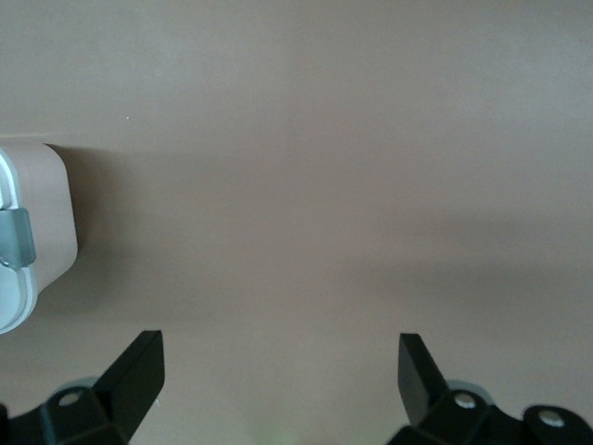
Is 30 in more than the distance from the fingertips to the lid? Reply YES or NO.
YES.
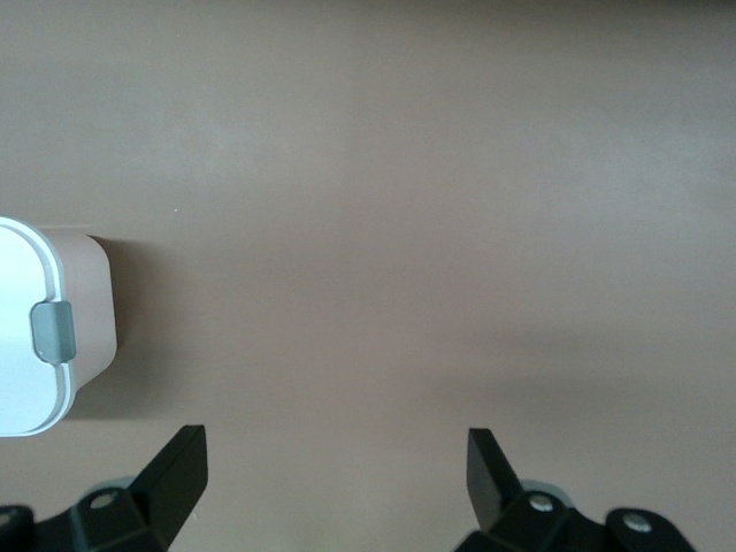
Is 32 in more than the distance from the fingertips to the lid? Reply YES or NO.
YES.
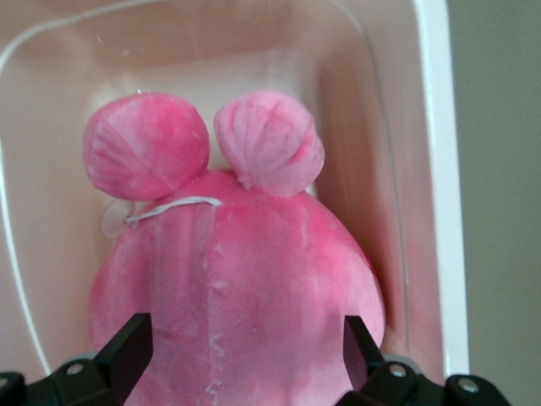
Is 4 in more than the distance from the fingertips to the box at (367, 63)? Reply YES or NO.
NO.
